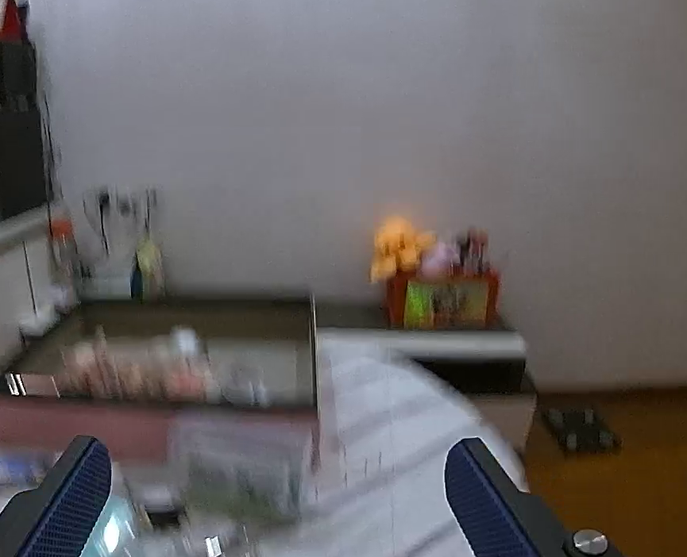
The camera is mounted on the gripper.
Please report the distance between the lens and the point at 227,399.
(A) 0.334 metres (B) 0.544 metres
(A)
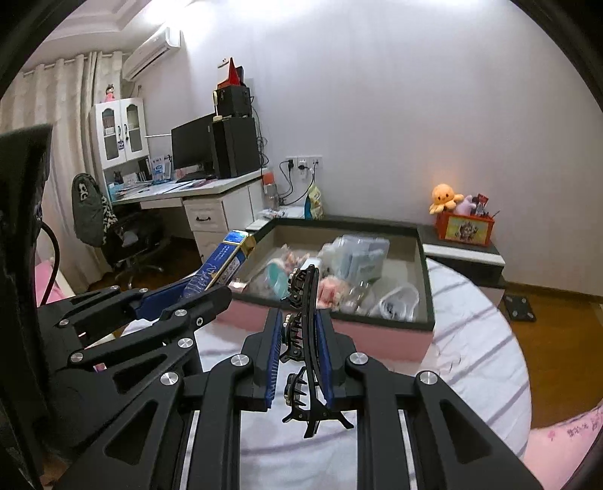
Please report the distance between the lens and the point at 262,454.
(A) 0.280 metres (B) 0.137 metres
(B)
